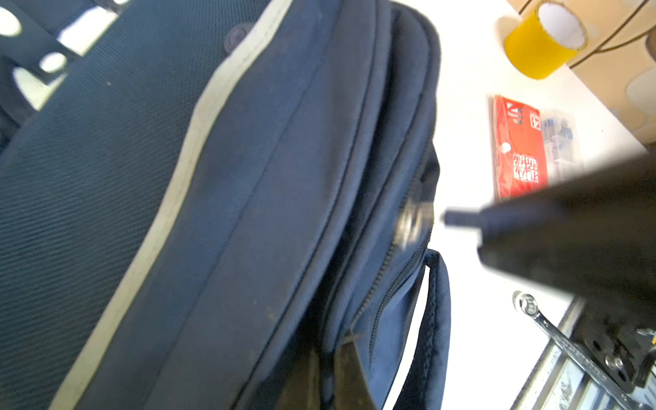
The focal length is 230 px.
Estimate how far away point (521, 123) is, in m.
0.316
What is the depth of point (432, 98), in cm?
6.6
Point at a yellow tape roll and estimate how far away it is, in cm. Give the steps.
Location: (547, 39)
Opposite edges: (524, 20), (566, 61)
Size in pixels = √((566 - 524)² + (61 - 20)²) = 59 px
Actual size ≈ 8.2 cm
Distance = focal length × actual size / size in pixels = 230 × 8.2 / 59 = 32.0 cm
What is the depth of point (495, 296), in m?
0.247
